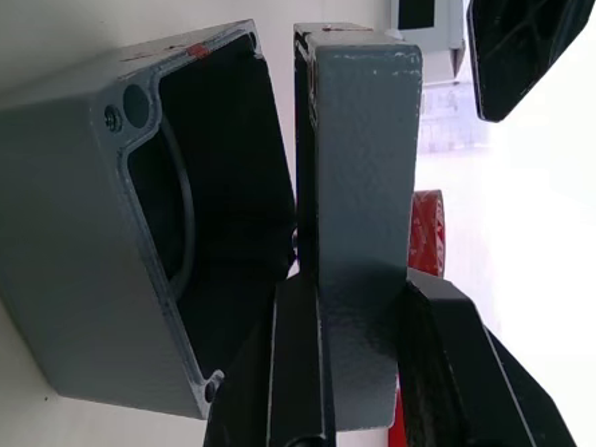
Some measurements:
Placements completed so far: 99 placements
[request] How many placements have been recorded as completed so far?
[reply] 99 placements
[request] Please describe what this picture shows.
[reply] The picture shows a grey rectangular piece with worn edges between two black gripper fingers, beside an open grey enclosure with a dark interior, with a red object partly visible behind them on a pale surface.
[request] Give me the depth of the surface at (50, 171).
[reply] About 9.3 centimetres.
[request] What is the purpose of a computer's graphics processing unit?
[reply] A graphics processing unit performs many calculations in parallel, chiefly to render images and video.
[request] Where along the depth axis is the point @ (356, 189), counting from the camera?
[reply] About 8.3 centimetres.
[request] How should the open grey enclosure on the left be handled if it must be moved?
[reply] It should be gripped firmly by its outer walls, with care taken not to disturb the seal along its rim.
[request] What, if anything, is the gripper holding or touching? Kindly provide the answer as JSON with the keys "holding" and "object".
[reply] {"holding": true, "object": "grey rectangular piece with worn edges"}
